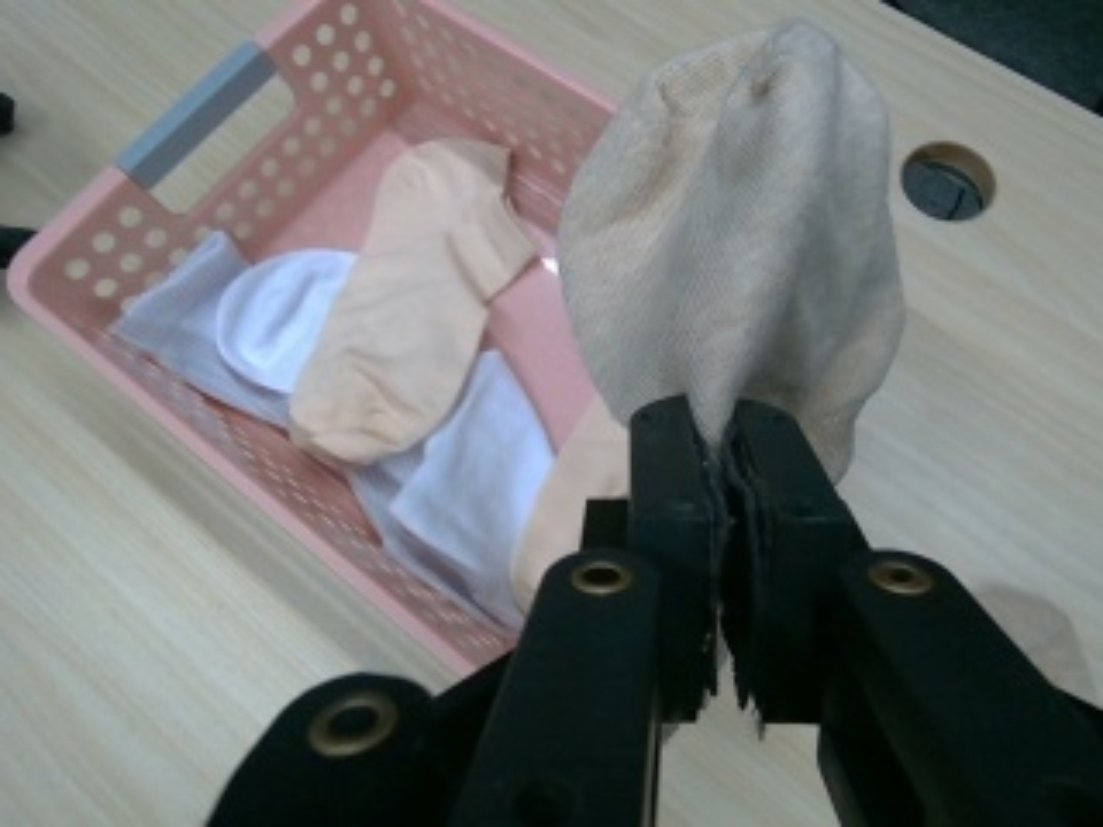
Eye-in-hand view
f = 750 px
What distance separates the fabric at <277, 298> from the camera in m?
0.360

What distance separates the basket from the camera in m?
0.391

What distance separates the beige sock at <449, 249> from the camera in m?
0.372

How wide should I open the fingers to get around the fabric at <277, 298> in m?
0.046

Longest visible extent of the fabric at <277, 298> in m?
0.067

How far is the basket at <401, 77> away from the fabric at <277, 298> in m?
0.134

